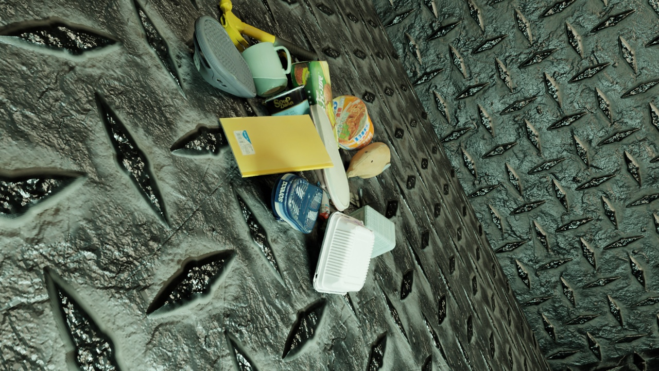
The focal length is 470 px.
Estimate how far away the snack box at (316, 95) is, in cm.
121.9
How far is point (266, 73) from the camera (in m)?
1.07
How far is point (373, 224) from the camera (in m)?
1.20
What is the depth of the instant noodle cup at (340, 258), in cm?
102.5
